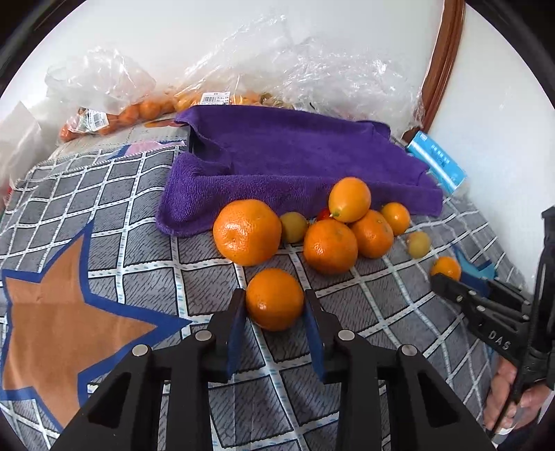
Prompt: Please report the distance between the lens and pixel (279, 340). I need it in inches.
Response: 4.3 inches

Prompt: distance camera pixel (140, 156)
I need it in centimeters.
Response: 20.5 centimeters

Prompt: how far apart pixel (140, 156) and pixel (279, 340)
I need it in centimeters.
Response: 24.4 centimeters

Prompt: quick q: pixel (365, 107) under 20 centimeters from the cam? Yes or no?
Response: no

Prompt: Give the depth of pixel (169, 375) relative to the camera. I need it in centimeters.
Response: 6.2 centimeters

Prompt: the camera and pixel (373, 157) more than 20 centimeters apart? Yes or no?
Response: yes

